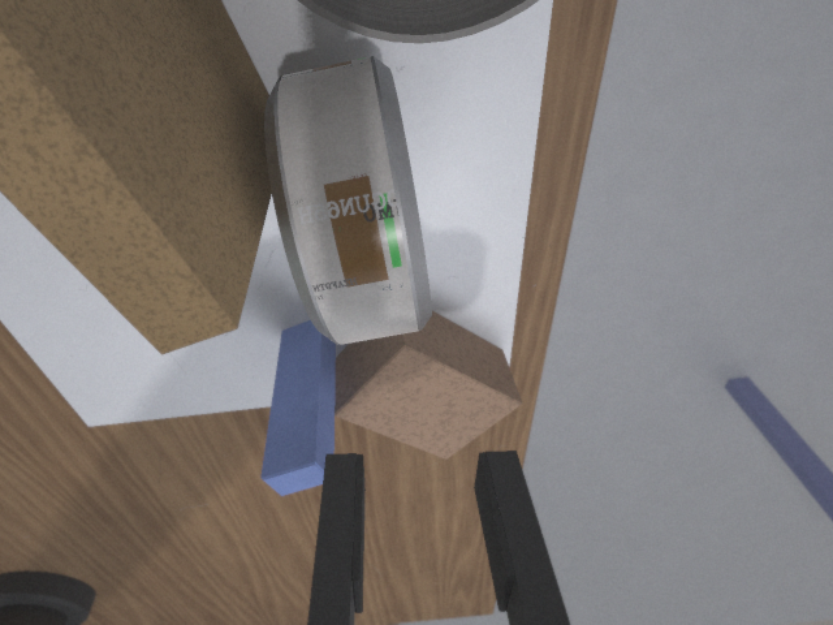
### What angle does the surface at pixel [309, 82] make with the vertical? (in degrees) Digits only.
8

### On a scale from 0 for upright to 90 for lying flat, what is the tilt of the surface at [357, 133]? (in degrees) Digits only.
37

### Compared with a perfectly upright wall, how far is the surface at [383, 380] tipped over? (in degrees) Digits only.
89

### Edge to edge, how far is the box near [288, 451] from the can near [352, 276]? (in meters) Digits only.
0.038

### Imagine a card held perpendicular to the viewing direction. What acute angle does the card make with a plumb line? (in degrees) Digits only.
49

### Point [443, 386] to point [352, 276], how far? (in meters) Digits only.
0.115

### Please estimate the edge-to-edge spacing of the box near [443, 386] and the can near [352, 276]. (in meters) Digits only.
0.026

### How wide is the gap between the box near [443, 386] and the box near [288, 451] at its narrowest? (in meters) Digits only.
0.009

